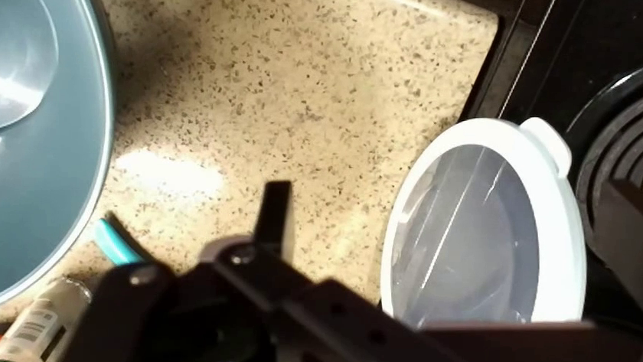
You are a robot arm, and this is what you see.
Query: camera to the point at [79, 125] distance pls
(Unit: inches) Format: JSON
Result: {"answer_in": 13.6}
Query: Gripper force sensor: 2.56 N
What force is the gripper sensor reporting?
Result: The gripper force sensor reads 2.56 N.
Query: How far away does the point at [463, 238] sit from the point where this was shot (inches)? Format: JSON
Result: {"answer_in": 13.8}
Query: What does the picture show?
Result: It shows a dark gripper above a speckled countertop, with a blue-grey round container on one side and a white-rimmed oval lid or container near a stove on the other.
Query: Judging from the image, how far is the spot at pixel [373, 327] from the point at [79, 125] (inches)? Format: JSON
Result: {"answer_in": 12.0}
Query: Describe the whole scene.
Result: A robot gripper reaches over a shiny, speckled beige countertop. A large blue-grey round container is on the left, and a white-rimmed oval lid or container with a clear middle is on the right. A black stove with a coil burner sits at the right edge, and a small bottle with a label is in the lower left corner.
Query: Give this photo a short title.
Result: Speckled kitchen counter beside a stove
